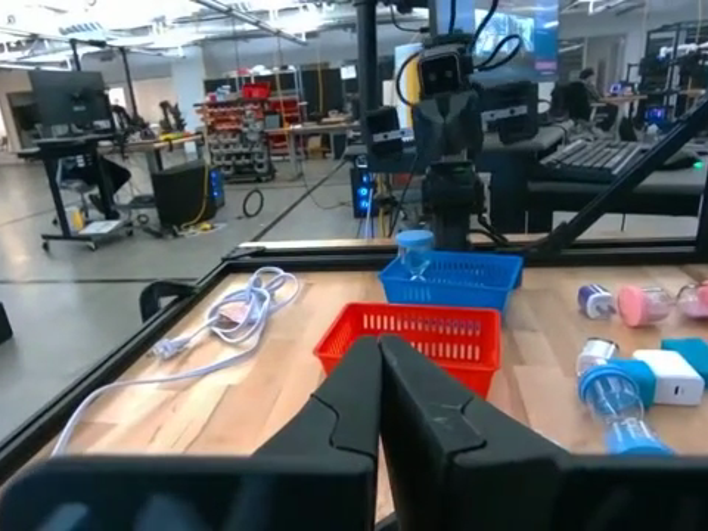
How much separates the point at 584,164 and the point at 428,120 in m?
0.55

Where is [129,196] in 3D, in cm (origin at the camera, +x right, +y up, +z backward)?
(-219.3, 66.8, -455.8)

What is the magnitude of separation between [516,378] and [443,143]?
0.836 feet

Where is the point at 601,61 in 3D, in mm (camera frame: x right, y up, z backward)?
(2205, 1827, -4347)

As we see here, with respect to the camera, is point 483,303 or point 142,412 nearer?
point 142,412

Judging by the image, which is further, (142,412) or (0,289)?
(0,289)

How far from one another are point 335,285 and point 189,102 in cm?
497.5

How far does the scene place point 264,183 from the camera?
17.953ft

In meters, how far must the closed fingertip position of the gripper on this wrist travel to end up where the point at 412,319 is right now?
0.38

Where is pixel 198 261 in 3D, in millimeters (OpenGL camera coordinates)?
(-1133, 27, -3427)

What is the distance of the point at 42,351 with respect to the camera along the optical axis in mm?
2307

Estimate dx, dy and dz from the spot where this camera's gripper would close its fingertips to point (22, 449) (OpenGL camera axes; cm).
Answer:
(-27.0, -12.6, -25.5)

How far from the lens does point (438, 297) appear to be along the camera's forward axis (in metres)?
0.55

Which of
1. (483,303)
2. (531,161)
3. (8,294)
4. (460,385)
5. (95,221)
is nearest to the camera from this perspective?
(460,385)

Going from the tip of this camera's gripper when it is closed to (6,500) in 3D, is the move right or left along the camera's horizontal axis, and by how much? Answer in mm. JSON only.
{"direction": "left", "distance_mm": 31}

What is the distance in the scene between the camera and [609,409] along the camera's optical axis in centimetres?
37.1

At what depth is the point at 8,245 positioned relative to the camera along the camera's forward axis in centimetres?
414.9

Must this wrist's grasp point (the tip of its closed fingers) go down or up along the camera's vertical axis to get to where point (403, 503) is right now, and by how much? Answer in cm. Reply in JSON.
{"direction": "down", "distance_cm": 2.0}

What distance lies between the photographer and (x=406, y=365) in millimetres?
87

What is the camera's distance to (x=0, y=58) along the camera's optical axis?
182.97 inches

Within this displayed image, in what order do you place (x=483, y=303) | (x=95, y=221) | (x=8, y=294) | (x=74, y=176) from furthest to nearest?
(x=95, y=221) → (x=74, y=176) → (x=8, y=294) → (x=483, y=303)

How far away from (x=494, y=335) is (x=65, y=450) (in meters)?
0.37

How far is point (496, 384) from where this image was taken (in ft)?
1.44

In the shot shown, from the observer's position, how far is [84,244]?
160.57 inches

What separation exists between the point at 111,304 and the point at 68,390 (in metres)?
2.65

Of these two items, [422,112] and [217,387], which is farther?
[422,112]

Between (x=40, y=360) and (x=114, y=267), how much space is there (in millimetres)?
1342
